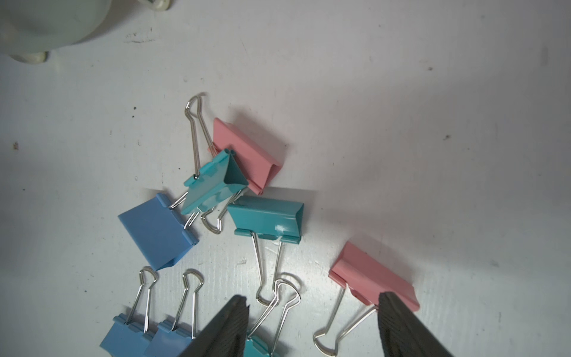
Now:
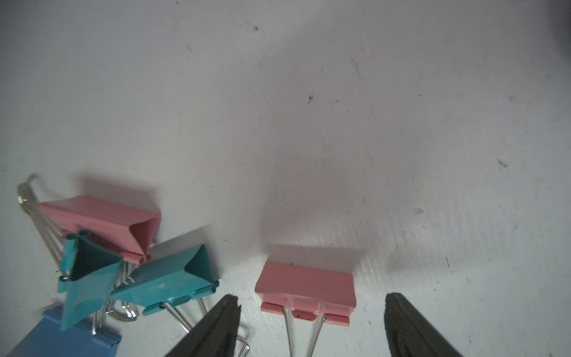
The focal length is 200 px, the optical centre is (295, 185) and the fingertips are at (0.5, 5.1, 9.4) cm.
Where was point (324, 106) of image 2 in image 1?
[455, 147]
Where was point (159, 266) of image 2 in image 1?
[266, 203]
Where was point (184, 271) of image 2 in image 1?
[294, 217]
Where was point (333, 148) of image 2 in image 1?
[447, 182]
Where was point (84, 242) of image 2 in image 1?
[232, 159]
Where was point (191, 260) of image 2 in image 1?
[298, 211]
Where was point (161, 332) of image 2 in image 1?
[231, 253]
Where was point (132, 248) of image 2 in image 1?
[257, 180]
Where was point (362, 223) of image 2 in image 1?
[442, 251]
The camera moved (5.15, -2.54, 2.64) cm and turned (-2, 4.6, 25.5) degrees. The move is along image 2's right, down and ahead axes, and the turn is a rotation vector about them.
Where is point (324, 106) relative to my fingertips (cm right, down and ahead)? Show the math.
In image 1: (455, 147)
Lens distortion: small
With the camera's turn undone = (455, 147) rotated by (2, -4.6, -25.5) degrees = (401, 83)
Shift in x = 401 - 324 = 77 px
Pixels from centre = 401 - 295 = 106 px
Depth = (focal length * move right - pixels from centre * move ahead) / shift = (200 * 5.15 - 106 * 2.64) / 77 = (1030 - 279.84) / 77 = 750.16 / 77 = 9.7 cm
Right of the camera ≈ 1.4 cm
Down from the camera ≈ -3.6 cm
Offset = (right, down, depth) - fingertips = (1.4, -3.6, 9.7) - (0.5, 5.1, 9.4) = (0.9, -8.7, 0.3) cm
Would closing now pinch that exact spot? no
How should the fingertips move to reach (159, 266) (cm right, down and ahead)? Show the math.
In image 1: (266, 203)
Lens distortion: small
With the camera's turn undone = (266, 203) rotated by (2, -4.6, -25.5) degrees = (259, 211)
Shift in x = 259 - 159 = 100 px
Pixels from centre = 259 - 295 = -36 px
Depth = (focal length * move right - pixels from centre * move ahead) / shift = (200 * 5.15 - (-36) * 2.64) / 100 = (1030 - (-95.04)) / 100 = 1125.04 / 100 = 11.3 cm
Right of the camera ≈ -7.8 cm
Down from the camera ≈ 4.3 cm
Offset = (right, down, depth) - fingertips = (-7.8, 4.3, 11.3) - (0.5, 5.1, 9.4) = (-8.3, -0.8, 1.9) cm
Would closing now pinch that exact spot? no
